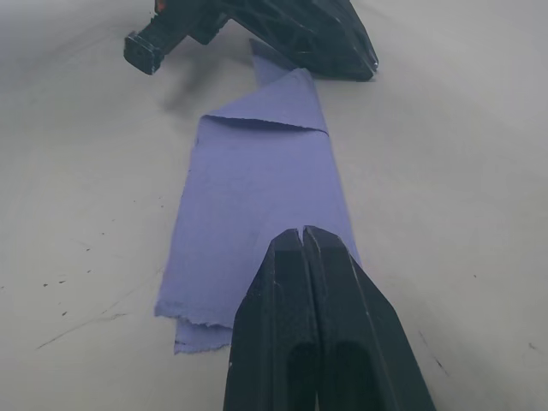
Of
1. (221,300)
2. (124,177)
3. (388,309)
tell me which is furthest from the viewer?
(124,177)

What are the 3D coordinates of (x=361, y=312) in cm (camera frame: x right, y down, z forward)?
(1.6, 2.1, 6.3)

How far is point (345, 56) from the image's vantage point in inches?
6.27

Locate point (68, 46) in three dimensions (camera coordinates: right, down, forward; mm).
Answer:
(-118, -90, 191)

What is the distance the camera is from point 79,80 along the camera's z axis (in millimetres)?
173

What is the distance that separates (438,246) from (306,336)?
7.8cm

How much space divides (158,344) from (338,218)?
70 mm

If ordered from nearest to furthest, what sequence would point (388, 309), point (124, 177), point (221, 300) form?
point (388, 309), point (221, 300), point (124, 177)

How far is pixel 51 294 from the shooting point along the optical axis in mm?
105

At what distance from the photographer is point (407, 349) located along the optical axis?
5.9 cm

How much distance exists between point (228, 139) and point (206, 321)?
7.7cm

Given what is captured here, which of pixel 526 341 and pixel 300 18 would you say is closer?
pixel 526 341

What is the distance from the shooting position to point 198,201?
0.399 ft

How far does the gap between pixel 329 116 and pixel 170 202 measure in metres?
0.08

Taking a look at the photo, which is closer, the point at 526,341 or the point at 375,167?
the point at 526,341

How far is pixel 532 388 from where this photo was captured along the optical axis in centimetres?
8.9

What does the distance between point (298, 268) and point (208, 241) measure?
1.88 inches

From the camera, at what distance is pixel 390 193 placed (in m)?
0.13

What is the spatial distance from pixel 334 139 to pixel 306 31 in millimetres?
51

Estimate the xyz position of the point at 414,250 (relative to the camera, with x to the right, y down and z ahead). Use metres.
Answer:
(0.048, 0.016, 0.115)

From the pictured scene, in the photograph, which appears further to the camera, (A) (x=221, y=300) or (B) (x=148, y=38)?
(B) (x=148, y=38)

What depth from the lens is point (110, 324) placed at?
99 mm

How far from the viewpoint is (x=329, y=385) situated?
0.06 metres
